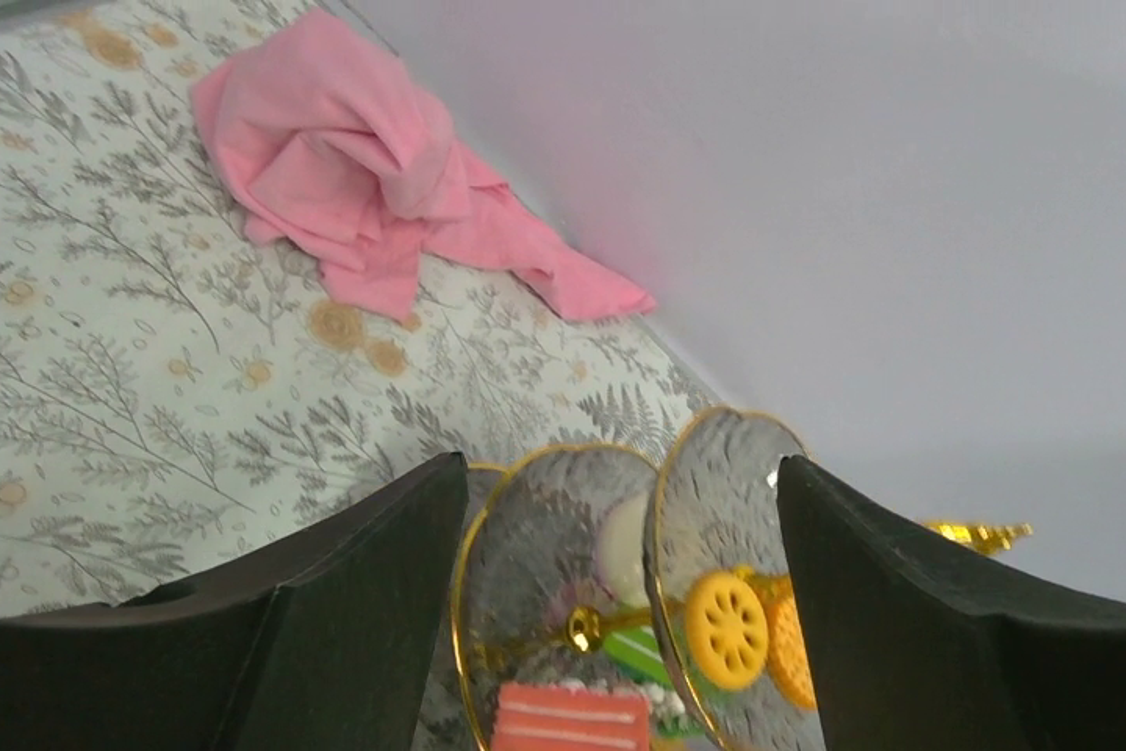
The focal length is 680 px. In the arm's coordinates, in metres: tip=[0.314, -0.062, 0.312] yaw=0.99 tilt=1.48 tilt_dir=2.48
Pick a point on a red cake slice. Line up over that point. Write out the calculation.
Red cake slice: pixel (549, 718)
Going straight down, the gripper lands at: (228, 662)
Error right in the image ≈ 0.108 m
Error up in the image ≈ -0.028 m
Image right, in the arm's axes = (cos(yaw), sin(yaw)) = (cos(0.99), sin(0.99)) = (0.549, 0.836)
Image up, in the arm's axes = (-sin(yaw), cos(yaw)) = (-0.836, 0.549)
Move = error right · image right + error up · image up = 0.108 · (0.549, 0.836) + (-0.028) · (-0.836, 0.549) = (0.083, 0.075) m
New position = tip + move = (0.314, -0.062) + (0.083, 0.075) = (0.397, 0.013) m
Distance to move = √(0.083² + 0.075²) = 0.112 m
Already lined up (within 0.02 m)? 0.112 ≥ 0.02, so no
